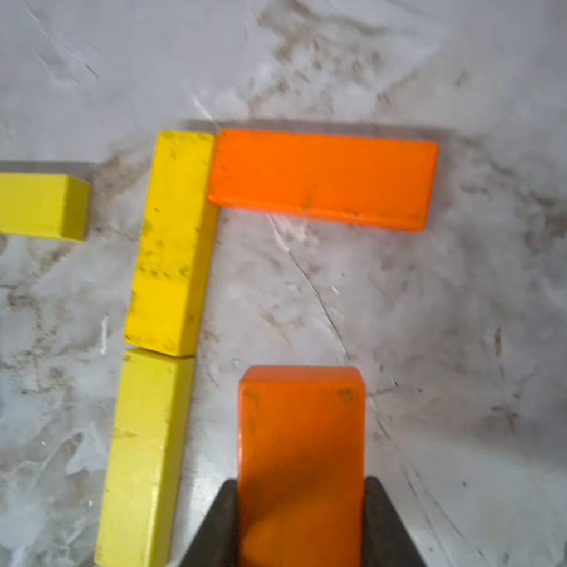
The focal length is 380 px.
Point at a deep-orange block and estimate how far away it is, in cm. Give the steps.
Location: (300, 405)
Edge pixels: (239, 494), (363, 495)
Size in the image = √((363 − 239)² + (495 − 494)²) = 124 px
True size ≈ 2.8 cm
Depth = focal length × true size ÷ size in the image = 380 × 2.8 ÷ 124 = 8.6 cm
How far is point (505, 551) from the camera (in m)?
0.130
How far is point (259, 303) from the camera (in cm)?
16.2
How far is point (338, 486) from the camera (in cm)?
8.5
